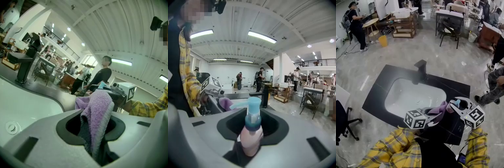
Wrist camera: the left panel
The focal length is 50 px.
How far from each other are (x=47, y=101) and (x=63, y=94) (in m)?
0.159

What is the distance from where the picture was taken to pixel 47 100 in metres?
0.209

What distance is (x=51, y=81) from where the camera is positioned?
86.97 inches

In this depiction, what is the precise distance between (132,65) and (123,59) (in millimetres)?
568

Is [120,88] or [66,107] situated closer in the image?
[120,88]

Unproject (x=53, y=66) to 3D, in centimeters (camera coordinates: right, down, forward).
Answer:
(-125.4, -70.2, 184.1)

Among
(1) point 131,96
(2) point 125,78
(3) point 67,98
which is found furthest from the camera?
(2) point 125,78

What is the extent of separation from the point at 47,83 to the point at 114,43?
3.206 m

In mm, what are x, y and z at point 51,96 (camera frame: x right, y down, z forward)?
(-181, 67, 248)

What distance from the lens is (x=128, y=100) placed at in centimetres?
15.1

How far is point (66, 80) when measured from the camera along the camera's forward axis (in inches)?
93.80

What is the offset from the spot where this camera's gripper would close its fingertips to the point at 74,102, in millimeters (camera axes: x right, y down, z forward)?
(-88, 77, 223)

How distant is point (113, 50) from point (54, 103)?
2.842 meters

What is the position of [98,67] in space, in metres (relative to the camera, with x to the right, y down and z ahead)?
(1.325, -1.528, 4.210)

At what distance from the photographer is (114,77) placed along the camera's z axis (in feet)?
11.217

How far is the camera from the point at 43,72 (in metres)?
1.335

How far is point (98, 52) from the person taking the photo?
2.517m

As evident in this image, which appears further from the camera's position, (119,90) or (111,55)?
(111,55)

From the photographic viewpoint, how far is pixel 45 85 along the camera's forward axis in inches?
62.07

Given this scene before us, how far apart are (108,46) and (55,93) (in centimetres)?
273.0

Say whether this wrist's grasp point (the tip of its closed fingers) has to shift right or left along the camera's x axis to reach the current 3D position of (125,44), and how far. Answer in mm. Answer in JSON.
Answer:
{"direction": "right", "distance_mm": 1498}

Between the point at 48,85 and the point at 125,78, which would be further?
the point at 125,78

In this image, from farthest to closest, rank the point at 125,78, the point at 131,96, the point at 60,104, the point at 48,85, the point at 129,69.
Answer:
the point at 125,78 → the point at 129,69 → the point at 48,85 → the point at 60,104 → the point at 131,96

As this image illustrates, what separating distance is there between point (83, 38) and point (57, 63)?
6.145ft

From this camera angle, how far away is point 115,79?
3.410 m

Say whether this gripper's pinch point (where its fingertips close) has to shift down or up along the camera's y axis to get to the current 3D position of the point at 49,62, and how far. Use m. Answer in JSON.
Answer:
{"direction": "up", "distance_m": 0.914}

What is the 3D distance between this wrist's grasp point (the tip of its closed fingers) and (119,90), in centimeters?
14.0
